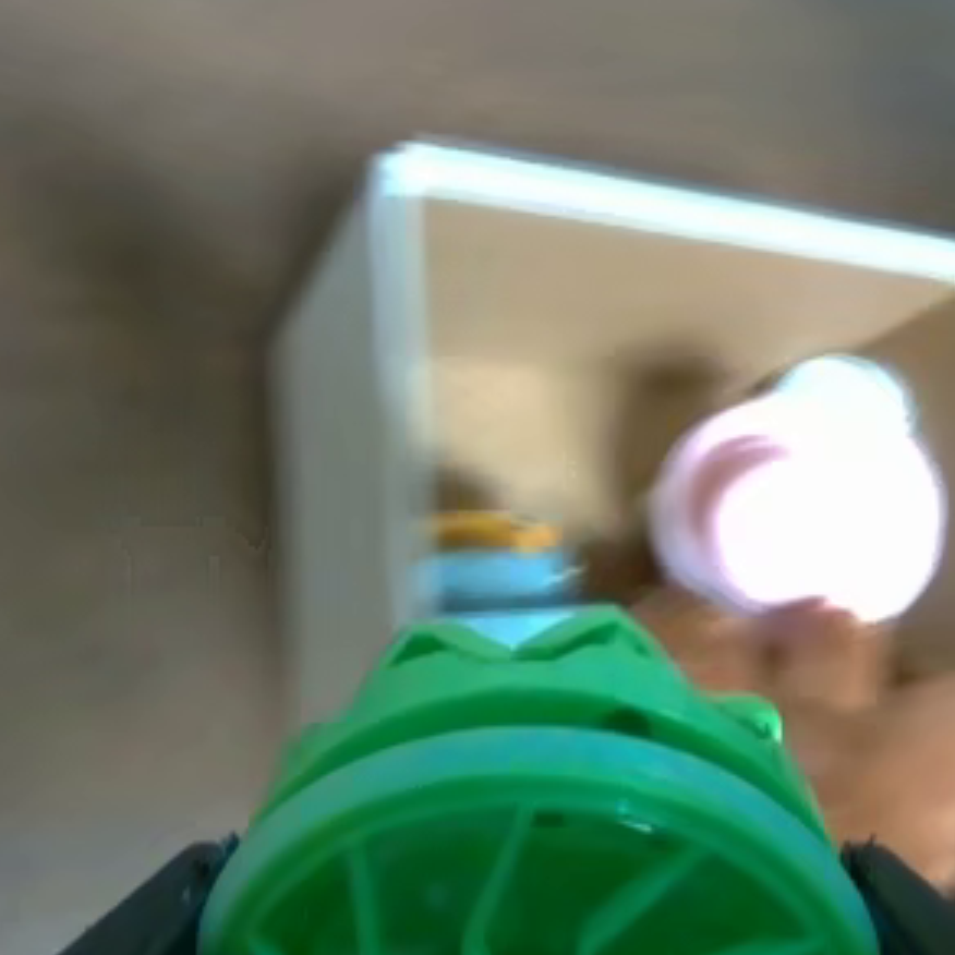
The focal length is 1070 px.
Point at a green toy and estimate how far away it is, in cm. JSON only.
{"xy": [534, 914], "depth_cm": 7.3}
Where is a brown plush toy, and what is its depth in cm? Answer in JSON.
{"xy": [907, 750], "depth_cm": 25.9}
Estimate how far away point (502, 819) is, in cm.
7.1
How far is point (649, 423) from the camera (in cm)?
35.6
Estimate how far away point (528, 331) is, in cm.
31.9
